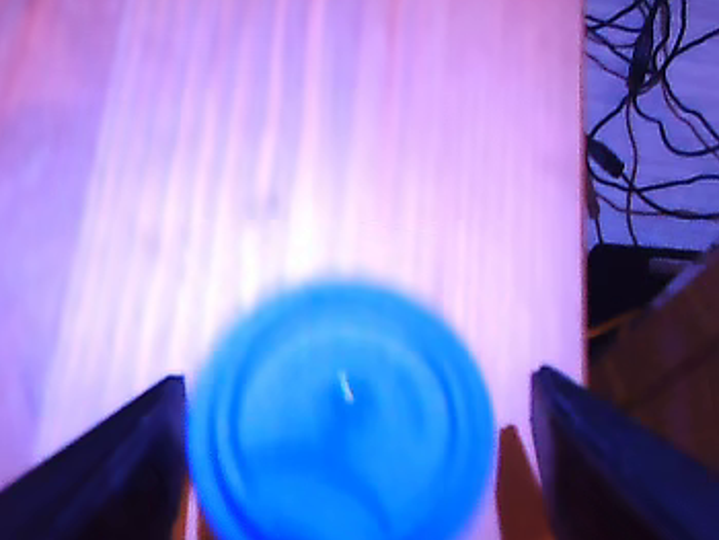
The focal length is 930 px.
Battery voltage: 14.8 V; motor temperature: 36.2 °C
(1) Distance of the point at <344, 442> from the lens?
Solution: It's about 10.7 cm away.
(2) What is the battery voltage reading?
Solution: 14.8 V
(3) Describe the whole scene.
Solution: A blurry, round blue object is in the foreground between the dark fingers of a gripper, over a wooden surface with visible grain. Beyond the right edge of the wood there is a tangle of black cables, with some dark and brown items below it. The light has a strong pink and purple tint.
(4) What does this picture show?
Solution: A round, bright blue object sits between two dark gripper fingers above a pale wooden surface.
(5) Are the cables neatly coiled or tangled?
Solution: They are lying in a loose tangle.
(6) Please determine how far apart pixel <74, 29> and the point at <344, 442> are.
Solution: Somewhere around 9.8 cm.
